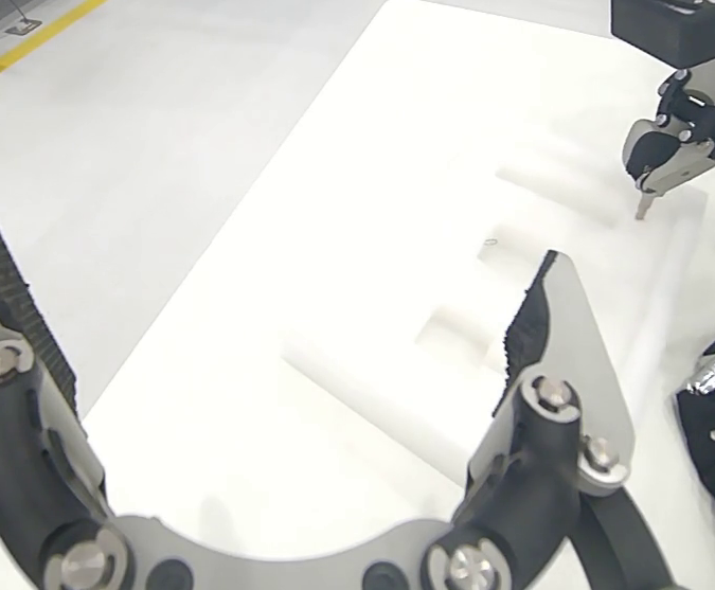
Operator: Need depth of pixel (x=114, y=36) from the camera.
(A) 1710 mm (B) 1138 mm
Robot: A
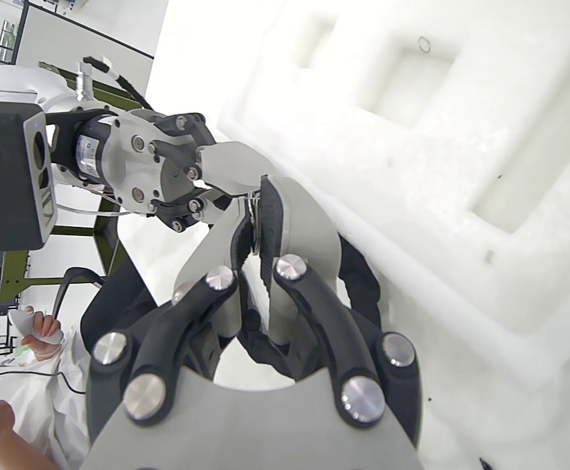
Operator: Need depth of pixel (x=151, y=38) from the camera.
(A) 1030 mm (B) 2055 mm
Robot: B
